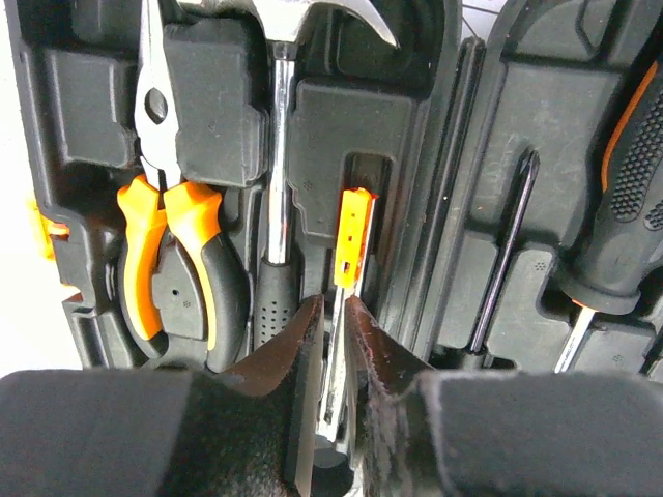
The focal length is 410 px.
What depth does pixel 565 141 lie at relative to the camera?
134 millimetres

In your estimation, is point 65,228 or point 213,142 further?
point 65,228

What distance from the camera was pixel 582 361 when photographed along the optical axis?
159 mm

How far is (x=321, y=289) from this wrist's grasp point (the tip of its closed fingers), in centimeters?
3.2

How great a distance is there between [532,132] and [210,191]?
0.396 feet

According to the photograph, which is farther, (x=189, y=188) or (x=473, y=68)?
(x=189, y=188)

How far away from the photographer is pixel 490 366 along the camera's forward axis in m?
0.171

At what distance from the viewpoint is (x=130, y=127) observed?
0.492ft

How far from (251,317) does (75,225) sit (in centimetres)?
8.3

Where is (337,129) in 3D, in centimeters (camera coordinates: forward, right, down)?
(13.5, 0.1, -4.1)

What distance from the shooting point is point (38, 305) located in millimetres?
232

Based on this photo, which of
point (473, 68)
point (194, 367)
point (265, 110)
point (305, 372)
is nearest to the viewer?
point (305, 372)

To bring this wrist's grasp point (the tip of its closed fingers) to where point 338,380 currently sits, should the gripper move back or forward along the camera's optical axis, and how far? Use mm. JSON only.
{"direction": "forward", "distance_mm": 34}

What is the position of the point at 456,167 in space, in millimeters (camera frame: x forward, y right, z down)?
(129, 39, -27)

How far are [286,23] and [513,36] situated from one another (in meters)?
0.070

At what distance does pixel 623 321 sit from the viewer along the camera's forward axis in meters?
0.152

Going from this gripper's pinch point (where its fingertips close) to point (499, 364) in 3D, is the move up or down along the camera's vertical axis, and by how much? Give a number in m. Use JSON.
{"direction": "down", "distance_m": 0.029}

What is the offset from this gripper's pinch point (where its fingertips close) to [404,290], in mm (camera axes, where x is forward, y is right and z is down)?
(3, 27, -5)

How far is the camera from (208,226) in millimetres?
163

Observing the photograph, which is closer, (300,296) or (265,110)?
(265,110)

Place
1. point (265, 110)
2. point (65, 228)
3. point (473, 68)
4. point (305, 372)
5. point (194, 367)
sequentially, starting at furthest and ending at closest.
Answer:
1. point (194, 367)
2. point (65, 228)
3. point (265, 110)
4. point (473, 68)
5. point (305, 372)

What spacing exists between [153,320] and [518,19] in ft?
0.616

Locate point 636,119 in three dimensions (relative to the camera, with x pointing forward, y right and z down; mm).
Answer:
(118, 88, -39)

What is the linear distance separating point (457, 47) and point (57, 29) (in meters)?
0.135

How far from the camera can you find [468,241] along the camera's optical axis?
5.74 inches

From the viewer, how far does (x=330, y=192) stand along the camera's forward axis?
0.144 meters

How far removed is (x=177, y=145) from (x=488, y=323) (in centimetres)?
13.6
